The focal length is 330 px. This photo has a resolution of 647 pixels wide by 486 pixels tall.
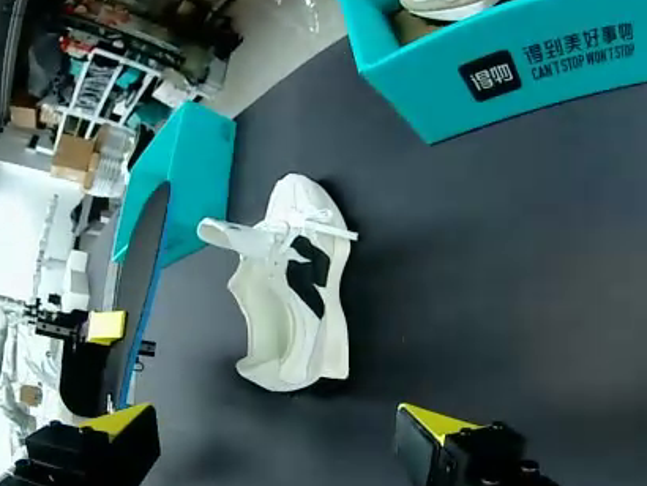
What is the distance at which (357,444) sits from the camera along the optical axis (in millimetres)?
325

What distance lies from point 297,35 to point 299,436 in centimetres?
273.7

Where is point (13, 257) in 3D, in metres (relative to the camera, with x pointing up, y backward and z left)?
(-0.020, -2.807, 3.841)

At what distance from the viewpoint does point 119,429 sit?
0.222 ft

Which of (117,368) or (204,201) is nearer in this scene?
(117,368)

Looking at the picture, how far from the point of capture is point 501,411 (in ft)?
0.80

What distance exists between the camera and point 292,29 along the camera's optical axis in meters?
2.40

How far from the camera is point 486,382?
0.26m

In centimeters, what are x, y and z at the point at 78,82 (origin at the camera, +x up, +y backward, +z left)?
(188.3, -256.5, 252.5)

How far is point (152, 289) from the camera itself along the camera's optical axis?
20.6 cm

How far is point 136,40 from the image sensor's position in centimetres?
241.7

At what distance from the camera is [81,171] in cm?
221.1

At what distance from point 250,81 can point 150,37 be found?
126.2 centimetres

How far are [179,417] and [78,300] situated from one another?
1.61 m

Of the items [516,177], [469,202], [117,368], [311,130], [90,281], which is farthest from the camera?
[90,281]

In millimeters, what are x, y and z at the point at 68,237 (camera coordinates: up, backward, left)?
(192, -3417, 3296)

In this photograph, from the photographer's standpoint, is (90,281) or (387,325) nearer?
(387,325)

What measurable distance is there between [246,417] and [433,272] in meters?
0.36

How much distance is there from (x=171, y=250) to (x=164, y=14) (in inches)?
152.99

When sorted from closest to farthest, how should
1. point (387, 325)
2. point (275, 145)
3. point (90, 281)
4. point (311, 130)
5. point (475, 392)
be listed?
point (475, 392) < point (387, 325) < point (311, 130) < point (275, 145) < point (90, 281)

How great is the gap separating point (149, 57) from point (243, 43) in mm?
1001

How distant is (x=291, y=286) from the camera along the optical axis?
0.35 m

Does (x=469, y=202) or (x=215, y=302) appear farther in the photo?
(x=215, y=302)
